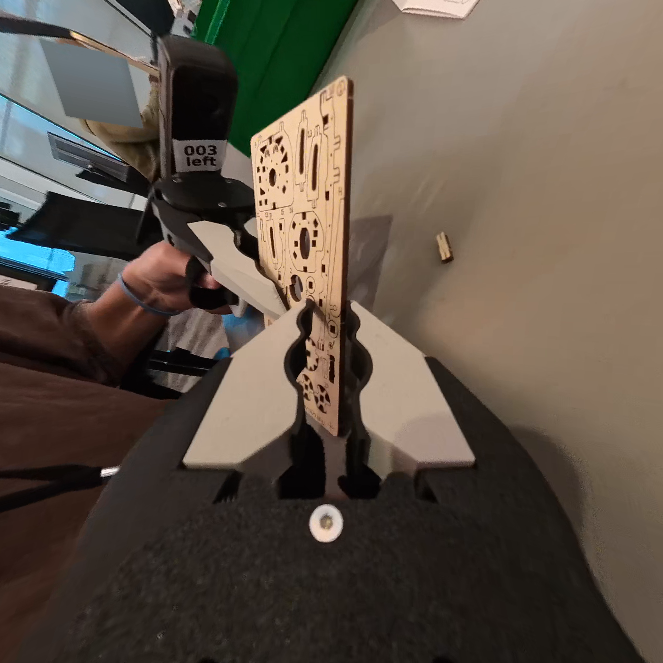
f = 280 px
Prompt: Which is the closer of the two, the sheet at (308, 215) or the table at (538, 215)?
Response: the table

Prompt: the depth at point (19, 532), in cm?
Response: around 18.3 cm

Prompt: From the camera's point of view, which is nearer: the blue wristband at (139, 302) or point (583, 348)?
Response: point (583, 348)

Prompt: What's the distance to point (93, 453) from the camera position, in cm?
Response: around 23.8 cm

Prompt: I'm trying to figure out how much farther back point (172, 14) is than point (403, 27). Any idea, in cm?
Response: around 227.8 cm

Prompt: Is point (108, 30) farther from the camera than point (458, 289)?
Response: yes

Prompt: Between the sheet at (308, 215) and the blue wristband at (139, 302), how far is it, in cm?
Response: around 22.8 cm

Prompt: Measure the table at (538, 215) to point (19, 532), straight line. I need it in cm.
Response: around 34.6 cm

